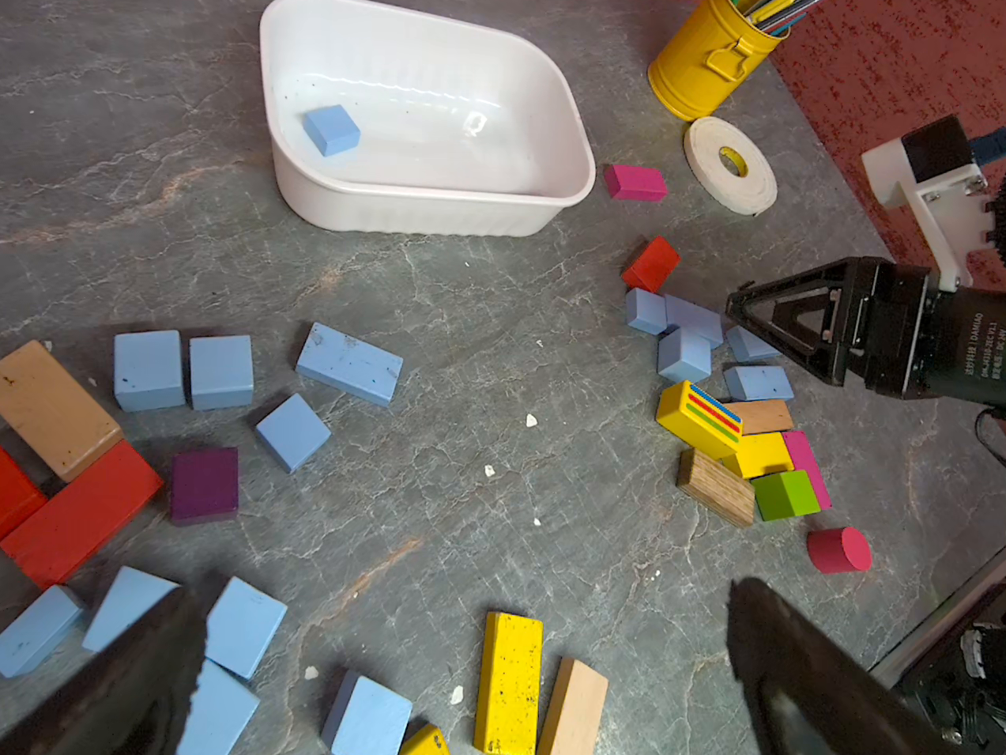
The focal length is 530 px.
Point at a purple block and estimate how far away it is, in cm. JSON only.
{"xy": [206, 473], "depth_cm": 26.1}
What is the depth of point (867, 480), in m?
0.488
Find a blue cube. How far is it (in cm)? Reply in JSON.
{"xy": [216, 355], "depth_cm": 28.6}
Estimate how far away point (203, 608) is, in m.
0.262
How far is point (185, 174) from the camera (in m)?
0.355
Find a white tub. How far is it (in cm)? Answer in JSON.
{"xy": [475, 157], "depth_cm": 46.1}
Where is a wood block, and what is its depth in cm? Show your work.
Pixel: (27, 387)
Opposite edges: (2, 360), (96, 459)
Apparent size = √((96 - 2)² + (459 - 360)²) = 137 px
True size ≈ 6.2 cm
Distance from the camera = focal length × true size / apparent size = 530 × 6.2 / 137 = 24.0 cm
